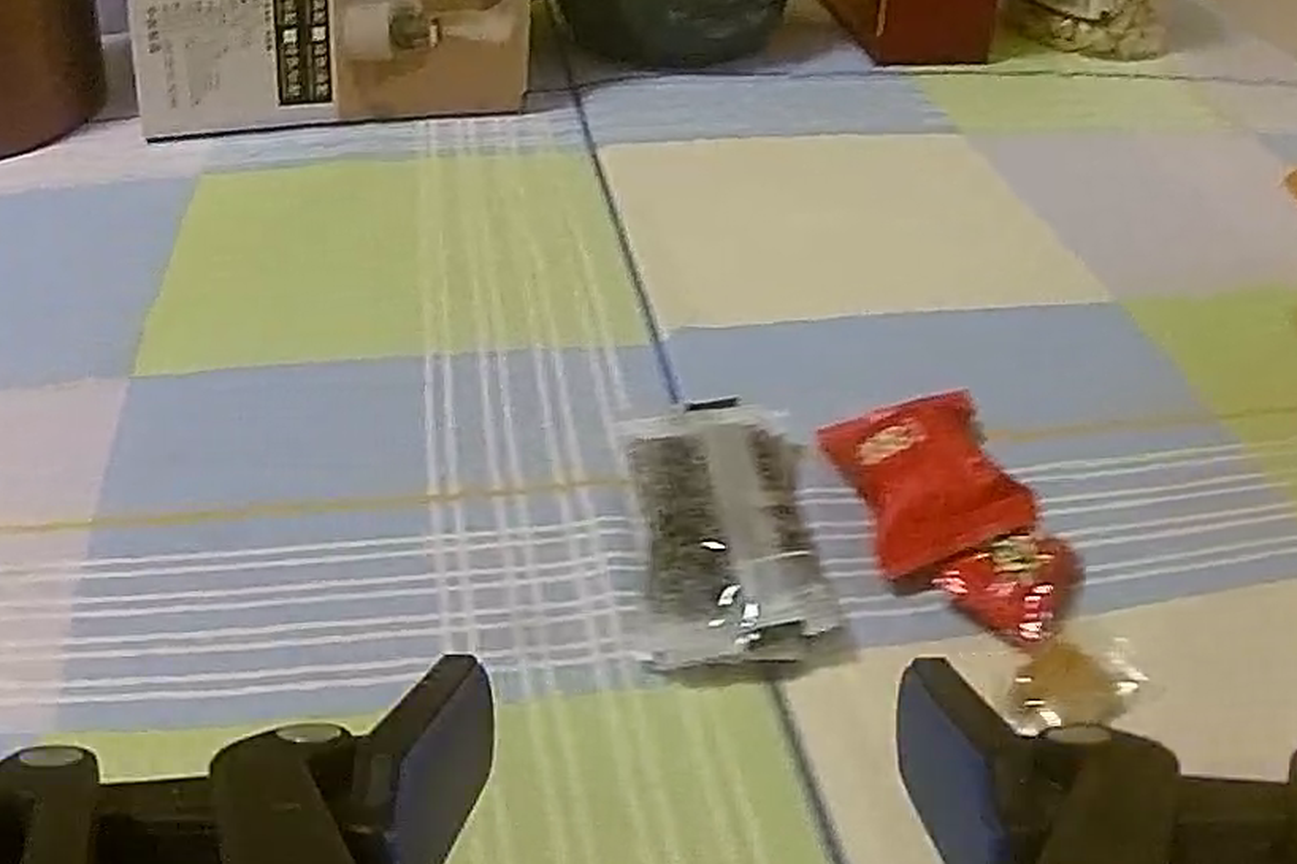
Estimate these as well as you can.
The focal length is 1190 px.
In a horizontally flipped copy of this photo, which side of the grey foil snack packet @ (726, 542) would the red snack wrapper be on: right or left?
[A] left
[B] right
A
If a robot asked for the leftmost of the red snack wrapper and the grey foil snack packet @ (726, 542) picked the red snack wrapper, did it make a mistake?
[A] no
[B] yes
B
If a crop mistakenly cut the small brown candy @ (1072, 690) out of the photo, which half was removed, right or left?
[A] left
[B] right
B
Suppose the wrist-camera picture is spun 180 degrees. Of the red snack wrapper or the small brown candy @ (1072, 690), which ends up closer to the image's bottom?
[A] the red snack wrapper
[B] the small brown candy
A
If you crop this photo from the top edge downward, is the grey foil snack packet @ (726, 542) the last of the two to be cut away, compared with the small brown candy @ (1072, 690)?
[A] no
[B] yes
A
